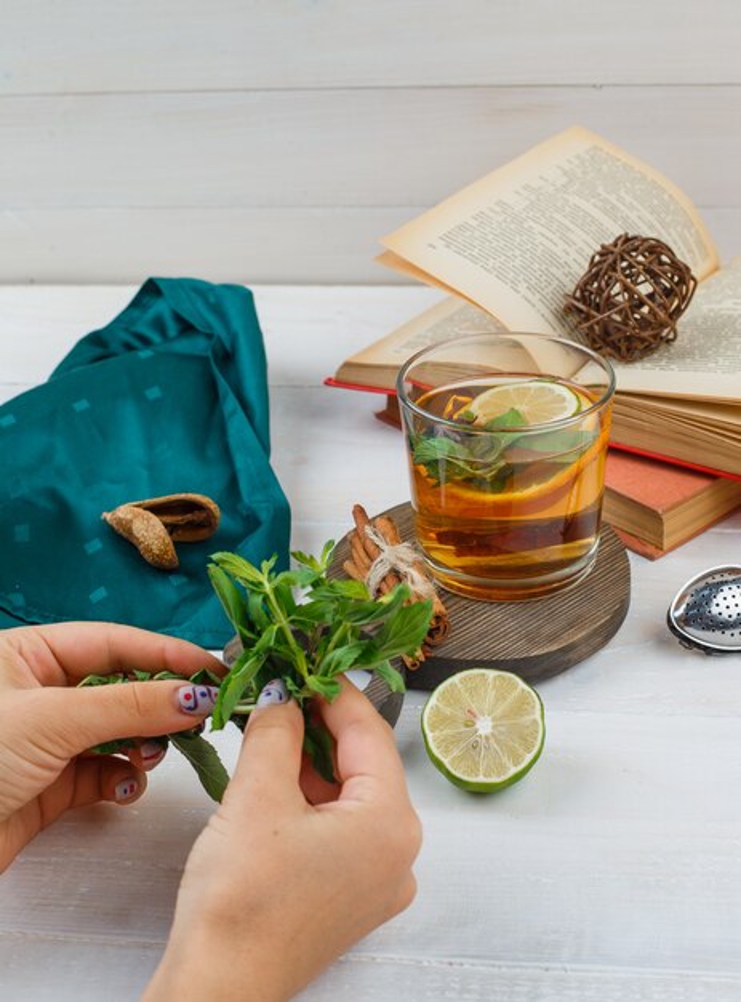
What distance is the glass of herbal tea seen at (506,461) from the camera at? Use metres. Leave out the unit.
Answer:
0.751
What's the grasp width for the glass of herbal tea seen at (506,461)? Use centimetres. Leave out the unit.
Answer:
7.9
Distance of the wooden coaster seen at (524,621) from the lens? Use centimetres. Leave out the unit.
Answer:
76.3
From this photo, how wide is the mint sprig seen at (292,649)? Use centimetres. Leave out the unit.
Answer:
8.3
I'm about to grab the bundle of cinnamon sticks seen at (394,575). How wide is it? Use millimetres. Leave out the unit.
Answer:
25
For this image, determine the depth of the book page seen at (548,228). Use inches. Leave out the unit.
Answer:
36.6
